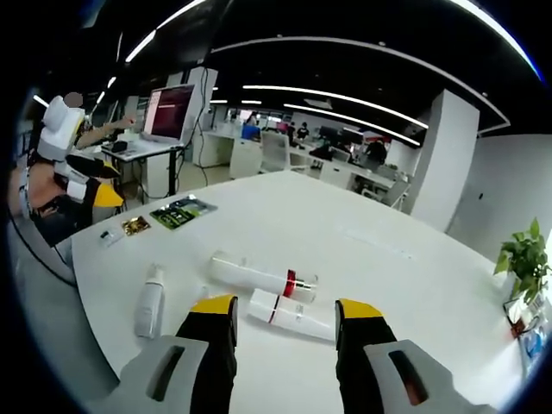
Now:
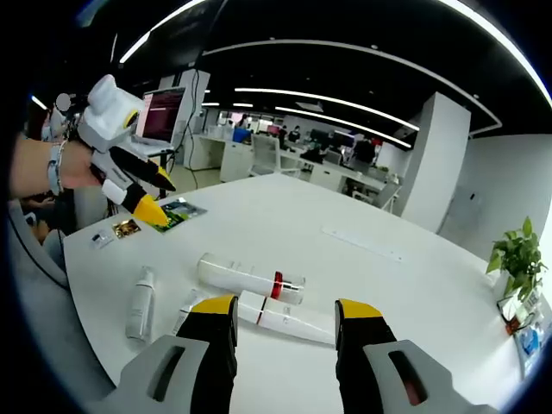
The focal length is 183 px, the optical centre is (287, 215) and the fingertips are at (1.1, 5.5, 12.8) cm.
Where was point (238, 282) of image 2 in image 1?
[250, 279]
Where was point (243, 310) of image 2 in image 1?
[256, 308]
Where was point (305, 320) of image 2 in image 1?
[318, 319]
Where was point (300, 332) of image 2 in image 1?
[314, 331]
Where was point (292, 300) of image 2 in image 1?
[305, 299]
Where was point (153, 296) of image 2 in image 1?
[164, 294]
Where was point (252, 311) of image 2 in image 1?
[265, 310]
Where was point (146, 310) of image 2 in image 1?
[156, 309]
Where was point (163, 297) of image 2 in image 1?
[173, 295]
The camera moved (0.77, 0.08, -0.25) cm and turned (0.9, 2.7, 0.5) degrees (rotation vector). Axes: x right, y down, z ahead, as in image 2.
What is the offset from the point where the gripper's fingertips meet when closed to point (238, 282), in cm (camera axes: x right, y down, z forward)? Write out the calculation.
Same point in image 1: (250, 279)
Lens distortion: small
Without the rotation = (250, 279) rotated by (-0.9, -2.7, -0.5) degrees = (241, 283)
Disparity in x = 241 − 238 = 3 px, too small to triangulate
Estimated depth ≈ 24.5 cm
Right of the camera ≈ -7.0 cm
Down from the camera ≈ 9.5 cm
Offset = (right, down, depth) − fingertips = (-7.0, 9.5, 24.5) − (1.1, 5.5, 12.8) = (-8.1, 4.0, 11.7) cm
Would closing now pinch that exact spot? no
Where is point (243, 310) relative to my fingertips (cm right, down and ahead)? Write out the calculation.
Same point in image 1: (256, 308)
Lens distortion: too large to triangulate
Estimated depth ≈ 20.3 cm
Right of the camera ≈ -5.5 cm
Down from the camera ≈ 11.8 cm
Offset = (right, down, depth) − fingertips = (-5.5, 11.8, 20.3) − (1.1, 5.5, 12.8) = (-6.6, 6.3, 7.5) cm
Would closing now pinch that exact spot? no
